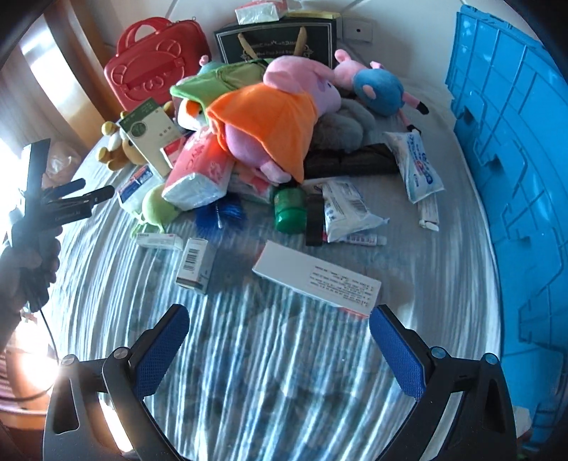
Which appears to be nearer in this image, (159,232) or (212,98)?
(212,98)

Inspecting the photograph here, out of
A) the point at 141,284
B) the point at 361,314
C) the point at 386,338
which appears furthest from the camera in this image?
the point at 141,284

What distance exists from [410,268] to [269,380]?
19.5 cm

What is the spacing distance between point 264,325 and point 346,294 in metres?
0.090

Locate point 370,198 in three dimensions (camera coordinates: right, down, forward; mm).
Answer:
(111, -54, 259)

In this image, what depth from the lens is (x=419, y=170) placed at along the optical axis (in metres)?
0.231

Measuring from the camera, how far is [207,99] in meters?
0.193

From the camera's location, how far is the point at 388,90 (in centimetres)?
27.9

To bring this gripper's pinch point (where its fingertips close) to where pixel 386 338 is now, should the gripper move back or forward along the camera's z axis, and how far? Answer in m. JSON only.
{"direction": "back", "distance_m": 0.040}

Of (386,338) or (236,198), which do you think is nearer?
(386,338)

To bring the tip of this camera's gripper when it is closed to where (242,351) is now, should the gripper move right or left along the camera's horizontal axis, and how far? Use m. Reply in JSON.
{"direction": "left", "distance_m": 0.042}

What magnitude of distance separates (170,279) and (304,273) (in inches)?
6.75

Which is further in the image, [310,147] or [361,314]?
[310,147]

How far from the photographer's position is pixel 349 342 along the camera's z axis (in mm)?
198

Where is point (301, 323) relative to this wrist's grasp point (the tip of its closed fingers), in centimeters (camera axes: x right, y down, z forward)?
(1.8, 4.7, 8.4)

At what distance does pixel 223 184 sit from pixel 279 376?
206mm

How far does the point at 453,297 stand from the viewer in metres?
0.201

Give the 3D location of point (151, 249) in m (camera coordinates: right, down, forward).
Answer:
(-0.183, 0.012, 0.270)

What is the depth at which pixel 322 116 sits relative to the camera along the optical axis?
243mm

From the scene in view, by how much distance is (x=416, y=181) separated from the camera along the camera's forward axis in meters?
0.231

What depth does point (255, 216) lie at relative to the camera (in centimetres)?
26.7

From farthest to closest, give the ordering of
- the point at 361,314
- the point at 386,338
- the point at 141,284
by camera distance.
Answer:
the point at 141,284 > the point at 361,314 > the point at 386,338

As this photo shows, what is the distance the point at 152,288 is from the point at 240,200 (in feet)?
0.537

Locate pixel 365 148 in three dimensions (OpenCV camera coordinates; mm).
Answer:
(114, -127, 267)

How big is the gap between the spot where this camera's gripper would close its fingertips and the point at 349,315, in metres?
0.112

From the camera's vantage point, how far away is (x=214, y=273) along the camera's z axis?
24.7 cm

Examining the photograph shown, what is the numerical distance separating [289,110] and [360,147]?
13.3 cm
